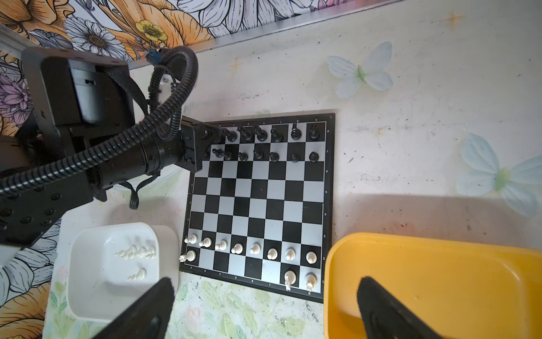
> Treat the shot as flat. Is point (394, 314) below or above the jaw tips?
below
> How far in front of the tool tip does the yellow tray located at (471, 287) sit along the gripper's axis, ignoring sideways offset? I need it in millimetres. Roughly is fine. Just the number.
98
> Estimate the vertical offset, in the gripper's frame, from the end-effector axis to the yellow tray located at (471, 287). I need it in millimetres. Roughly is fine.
143 down
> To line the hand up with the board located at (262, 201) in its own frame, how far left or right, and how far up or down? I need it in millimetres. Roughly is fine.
3 to the left, 100 down
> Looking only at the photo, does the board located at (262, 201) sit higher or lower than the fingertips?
higher
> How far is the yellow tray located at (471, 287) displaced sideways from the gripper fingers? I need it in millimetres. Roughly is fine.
272 to the right
